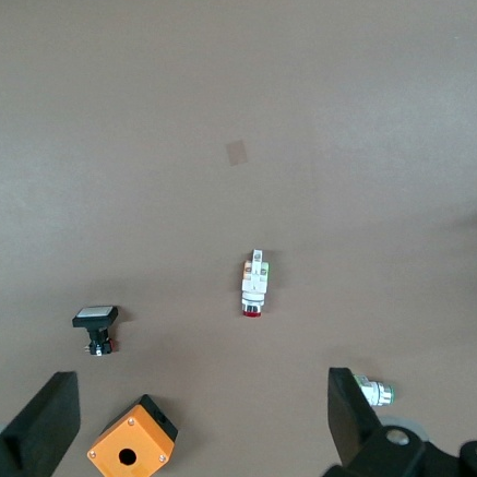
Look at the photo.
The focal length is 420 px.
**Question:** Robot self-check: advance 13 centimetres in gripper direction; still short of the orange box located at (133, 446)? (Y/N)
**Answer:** Y

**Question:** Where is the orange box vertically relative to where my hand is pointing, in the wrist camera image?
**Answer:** down 24.1 centimetres

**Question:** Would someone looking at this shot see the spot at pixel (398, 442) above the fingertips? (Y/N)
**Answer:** N

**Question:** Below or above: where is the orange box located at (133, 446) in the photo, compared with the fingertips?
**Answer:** below

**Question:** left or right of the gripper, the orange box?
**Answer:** left

